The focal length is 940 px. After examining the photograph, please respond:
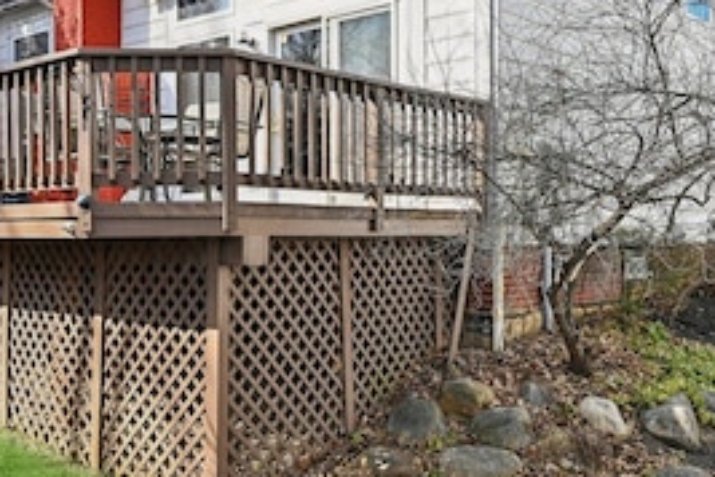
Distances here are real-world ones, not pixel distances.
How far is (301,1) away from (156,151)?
17.2 ft

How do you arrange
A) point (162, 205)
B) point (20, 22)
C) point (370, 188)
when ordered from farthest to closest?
point (20, 22) → point (370, 188) → point (162, 205)

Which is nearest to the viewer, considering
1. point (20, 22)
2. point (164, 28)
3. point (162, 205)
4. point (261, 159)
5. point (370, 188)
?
point (162, 205)

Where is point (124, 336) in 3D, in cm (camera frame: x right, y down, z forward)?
(-181, 76, 725)

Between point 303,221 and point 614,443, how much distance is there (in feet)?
10.2

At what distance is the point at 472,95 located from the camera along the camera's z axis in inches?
369

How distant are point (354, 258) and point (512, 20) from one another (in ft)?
10.8

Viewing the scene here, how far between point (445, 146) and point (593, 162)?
1.29m

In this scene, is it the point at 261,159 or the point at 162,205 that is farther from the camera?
the point at 261,159

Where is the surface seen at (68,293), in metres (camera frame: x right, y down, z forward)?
(-2.41, 0.46, 7.78)

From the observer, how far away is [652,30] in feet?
26.2

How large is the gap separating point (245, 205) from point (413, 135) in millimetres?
2206

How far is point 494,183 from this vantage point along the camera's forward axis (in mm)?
8473

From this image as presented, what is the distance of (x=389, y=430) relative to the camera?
7.65m

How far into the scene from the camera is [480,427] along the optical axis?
7.55 m

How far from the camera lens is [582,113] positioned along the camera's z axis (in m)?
8.82

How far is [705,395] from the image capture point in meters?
8.73

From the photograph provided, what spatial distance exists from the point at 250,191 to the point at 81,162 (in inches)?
47.2

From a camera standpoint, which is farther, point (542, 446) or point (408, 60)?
point (408, 60)

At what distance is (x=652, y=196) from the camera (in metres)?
8.24

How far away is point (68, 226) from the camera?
21.2 ft

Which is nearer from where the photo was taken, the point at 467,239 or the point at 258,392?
the point at 258,392

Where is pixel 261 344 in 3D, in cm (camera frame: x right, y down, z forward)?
(-72, 78, 696)
